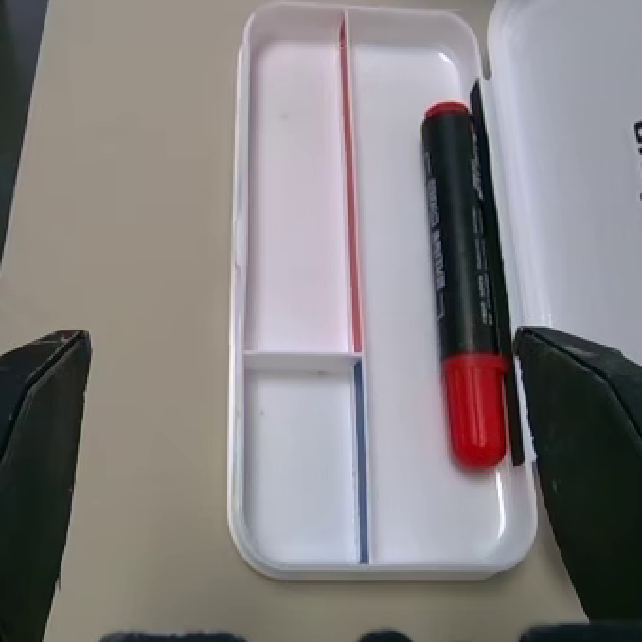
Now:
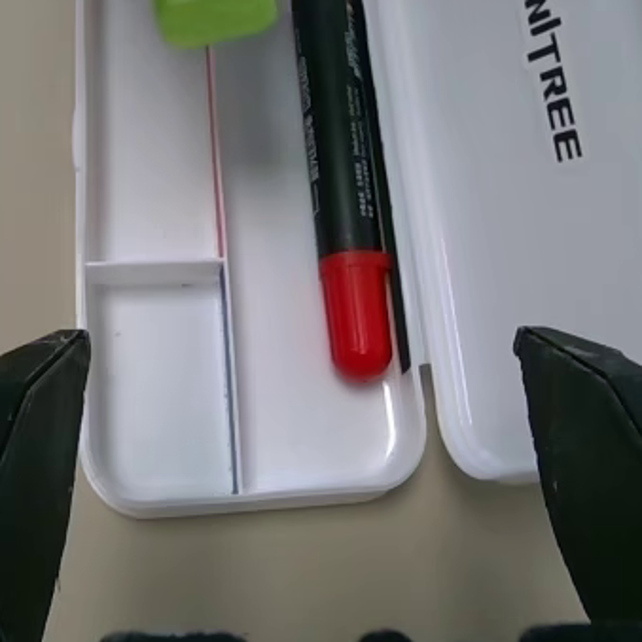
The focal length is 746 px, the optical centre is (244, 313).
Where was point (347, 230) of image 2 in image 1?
[469, 334]
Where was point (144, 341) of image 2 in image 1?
[286, 422]
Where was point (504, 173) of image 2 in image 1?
[616, 296]
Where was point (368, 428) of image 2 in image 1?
[481, 514]
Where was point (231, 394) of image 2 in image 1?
[362, 475]
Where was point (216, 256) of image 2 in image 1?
[353, 351]
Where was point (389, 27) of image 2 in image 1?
[510, 157]
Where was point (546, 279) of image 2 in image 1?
out of view
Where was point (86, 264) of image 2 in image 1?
[243, 352]
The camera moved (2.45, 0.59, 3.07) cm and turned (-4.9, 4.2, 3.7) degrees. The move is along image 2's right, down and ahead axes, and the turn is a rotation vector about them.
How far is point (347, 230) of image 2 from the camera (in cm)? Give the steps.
Same point in image 1: (469, 334)
Lens distortion: small
With the camera's turn undone = (469, 334) rotated by (4.9, -4.2, -3.7) degrees = (410, 258)
Shift in x = 410 − 347 = 63 px
Pixels from centre = 410 − 244 = 166 px
Depth = (focal length × move right − pixels from centre × move ahead) / shift = (746 × 2.45 − 166 × 3.07) / 63 = (1827.7 − 509.62) / 63 = 1318.08 / 63 = 20.9 cm
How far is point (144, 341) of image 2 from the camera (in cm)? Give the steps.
Same point in image 1: (286, 422)
Lens distortion: small
With the camera's turn undone = (286, 422) rotated by (4.9, -4.2, -3.7) degrees = (236, 356)
Shift in x = 236 − 144 = 92 px
Pixels from centre = 236 − 244 = -8 px
Depth = (focal length × move right − pixels from centre × move ahead) / shift = (746 × 2.45 − (-8) × 3.07) / 92 = (1827.7 − (-24.56)) / 92 = 1852.26 / 92 = 20.1 cm
